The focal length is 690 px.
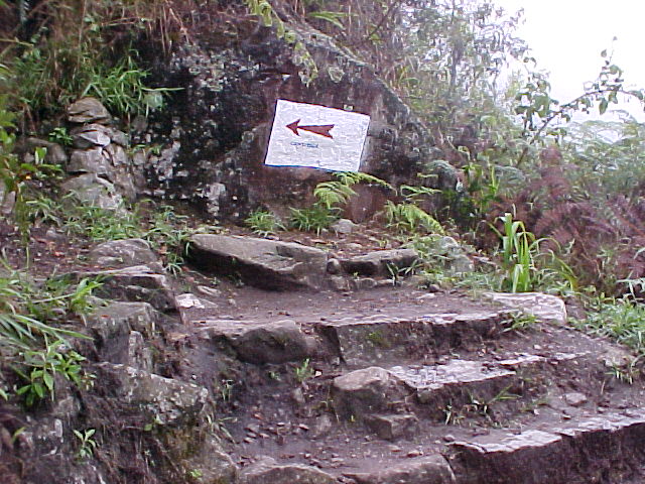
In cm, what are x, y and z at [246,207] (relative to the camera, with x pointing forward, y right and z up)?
(536, -59, 27)

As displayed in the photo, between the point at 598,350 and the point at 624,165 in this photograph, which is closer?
the point at 598,350

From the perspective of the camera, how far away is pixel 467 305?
14.0 ft

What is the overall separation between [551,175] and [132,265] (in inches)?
150

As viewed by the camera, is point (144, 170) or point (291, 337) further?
point (144, 170)

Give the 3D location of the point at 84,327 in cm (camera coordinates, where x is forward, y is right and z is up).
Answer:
(260, -89, -32)

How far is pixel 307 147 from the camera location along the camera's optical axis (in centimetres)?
556

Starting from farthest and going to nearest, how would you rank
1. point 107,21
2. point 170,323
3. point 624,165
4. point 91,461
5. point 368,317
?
point 624,165 → point 107,21 → point 368,317 → point 170,323 → point 91,461

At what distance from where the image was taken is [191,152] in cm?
529

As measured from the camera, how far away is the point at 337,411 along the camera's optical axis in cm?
322

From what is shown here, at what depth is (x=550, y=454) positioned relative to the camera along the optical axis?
10.5 ft

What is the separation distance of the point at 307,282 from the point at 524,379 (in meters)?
1.50

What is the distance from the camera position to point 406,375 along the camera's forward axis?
346 cm

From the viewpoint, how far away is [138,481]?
2.44 meters

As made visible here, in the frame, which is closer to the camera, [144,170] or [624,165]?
[144,170]

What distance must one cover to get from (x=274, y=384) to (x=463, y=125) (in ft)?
14.7

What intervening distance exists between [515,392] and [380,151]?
2.88 metres

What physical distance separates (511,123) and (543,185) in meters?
1.49

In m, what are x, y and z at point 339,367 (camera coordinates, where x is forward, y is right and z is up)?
(3.50, 0.08, -0.63)

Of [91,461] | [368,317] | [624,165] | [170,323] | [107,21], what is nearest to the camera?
[91,461]

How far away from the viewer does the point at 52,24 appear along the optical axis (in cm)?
484

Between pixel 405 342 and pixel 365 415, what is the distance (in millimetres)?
632

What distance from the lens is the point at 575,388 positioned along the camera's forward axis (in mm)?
3746
